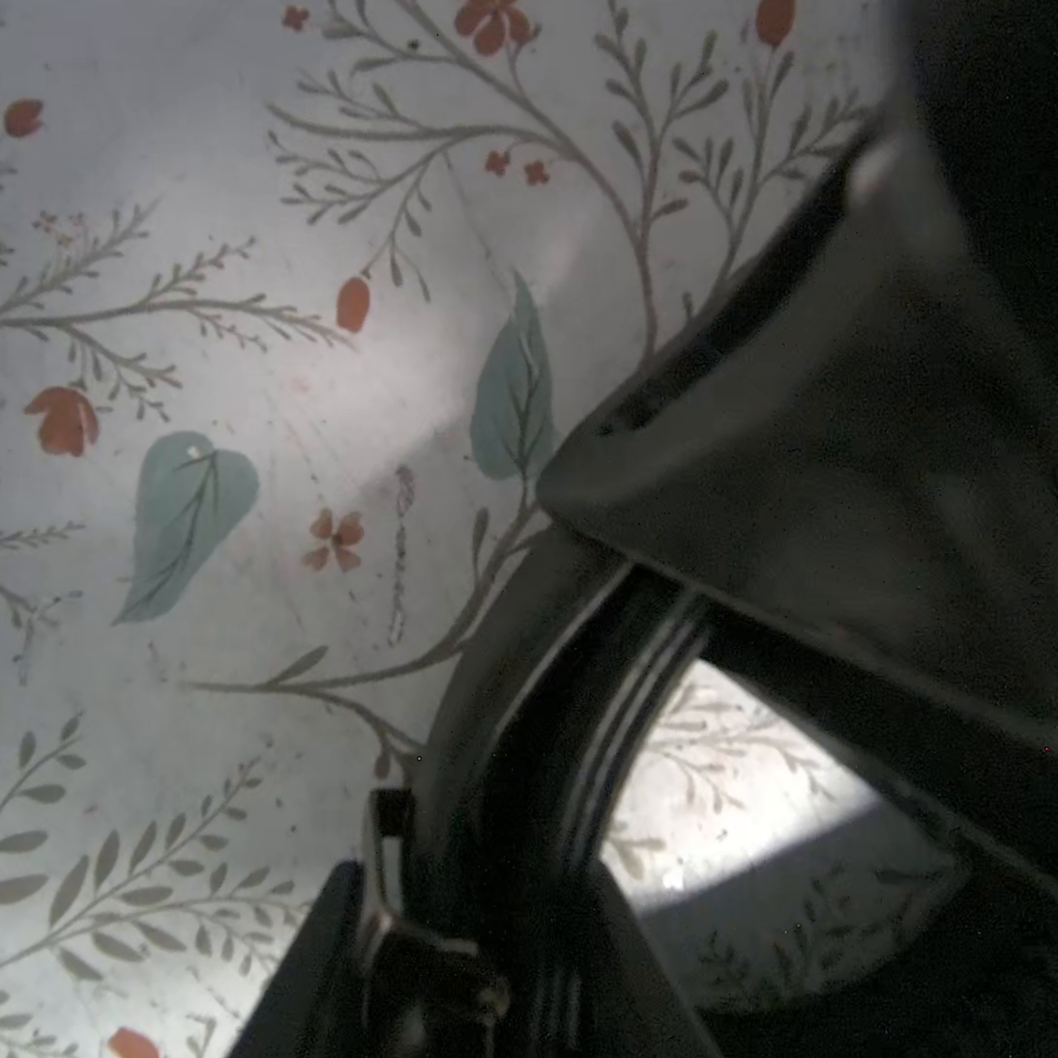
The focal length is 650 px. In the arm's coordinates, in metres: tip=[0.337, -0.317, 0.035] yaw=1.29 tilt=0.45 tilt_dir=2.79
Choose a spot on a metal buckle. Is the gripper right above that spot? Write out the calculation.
Metal buckle: at (410, 948)
Spot straight below the gripper: (465, 894)
Gap right in the image: about -0.007 m
Gap up in the image: about 0.002 m
Image right, in the arm's axes = (cos(yaw), sin(yaw)) = (cos(1.29), sin(1.29)) = (0.277, 0.961)
Image up, in the arm's axes = (-sin(yaw), cos(yaw)) = (-0.961, 0.277)
Move = gap right * image right + gap up * image up = -0.007 * (0.277, 0.961) + 0.002 * (-0.961, 0.277) = (-0.004, -0.006) m
Target = tip + move = (0.337, -0.317) + (-0.004, -0.006) = (0.333, -0.323) m
Distance to move = sqrt((-0.004)^2 + (-0.006)^2) = 0.007 m
Lined up (within 0.02 m)? 0.007 < 0.02, so yes
